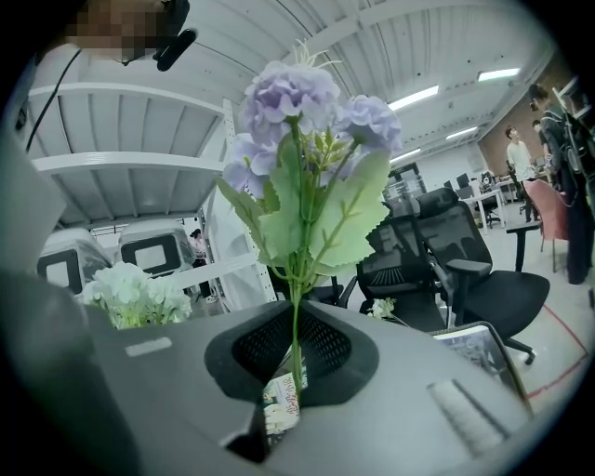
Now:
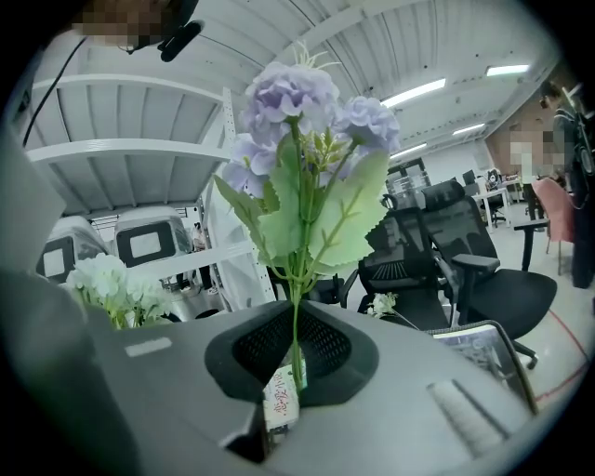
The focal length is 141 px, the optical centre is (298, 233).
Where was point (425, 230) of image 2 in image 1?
[420, 236]
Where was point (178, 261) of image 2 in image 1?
[183, 276]
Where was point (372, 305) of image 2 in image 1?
[371, 310]
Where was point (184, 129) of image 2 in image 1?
[184, 142]
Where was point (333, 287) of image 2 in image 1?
[333, 294]
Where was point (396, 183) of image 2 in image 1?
[391, 188]
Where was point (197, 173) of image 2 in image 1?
[198, 183]
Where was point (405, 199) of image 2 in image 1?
[401, 204]
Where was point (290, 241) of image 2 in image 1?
moved
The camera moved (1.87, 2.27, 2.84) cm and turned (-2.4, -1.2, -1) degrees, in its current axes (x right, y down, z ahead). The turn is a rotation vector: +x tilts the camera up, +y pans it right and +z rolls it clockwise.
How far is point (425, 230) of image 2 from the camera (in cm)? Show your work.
Same point in image 1: (420, 236)
Lens distortion: too large to triangulate
Depth by eye ≈ 71.0 cm
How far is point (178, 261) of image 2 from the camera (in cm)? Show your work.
Same point in image 1: (183, 276)
Lens distortion: too large to triangulate
Depth by eye ≈ 33.4 cm
